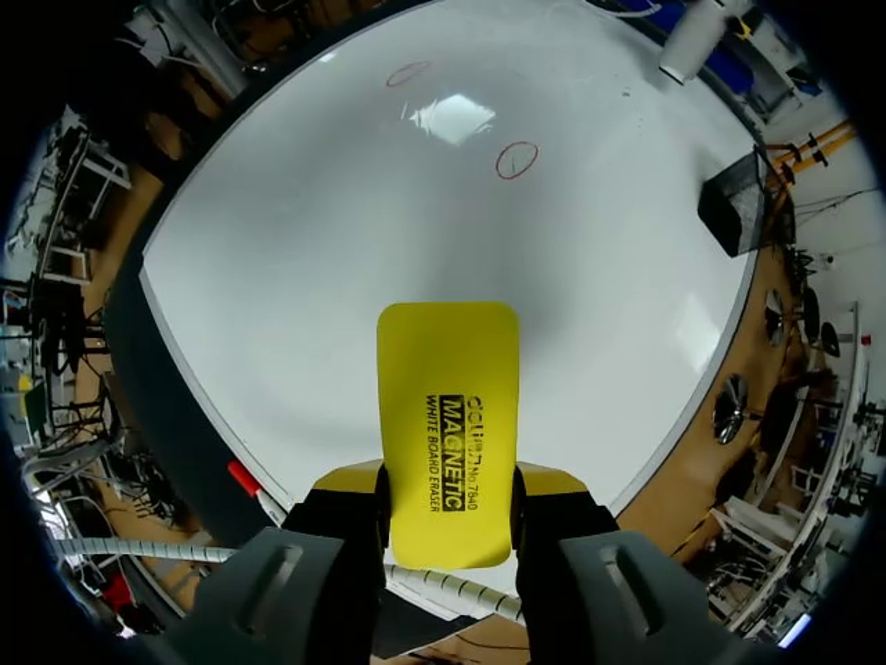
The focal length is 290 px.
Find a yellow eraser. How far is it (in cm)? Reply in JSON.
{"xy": [447, 353], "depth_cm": 9.3}
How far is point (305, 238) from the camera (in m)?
0.203
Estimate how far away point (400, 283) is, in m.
0.202
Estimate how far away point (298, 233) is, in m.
0.203
